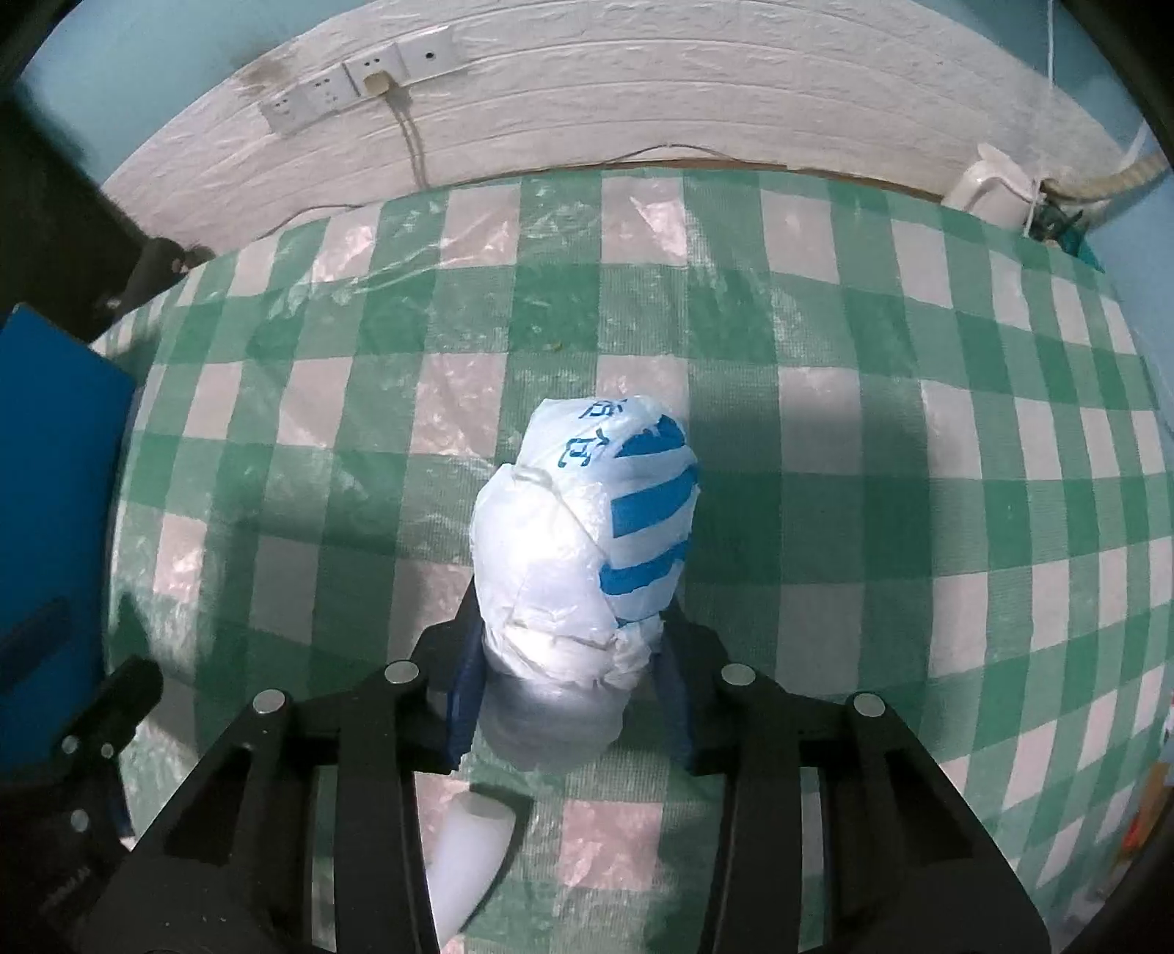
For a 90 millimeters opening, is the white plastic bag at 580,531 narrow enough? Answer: yes
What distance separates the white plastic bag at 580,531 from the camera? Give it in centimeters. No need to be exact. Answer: about 8 centimeters
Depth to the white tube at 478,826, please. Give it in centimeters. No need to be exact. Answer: about 10 centimeters
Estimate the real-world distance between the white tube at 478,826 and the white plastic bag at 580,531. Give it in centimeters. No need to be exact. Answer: about 10 centimeters
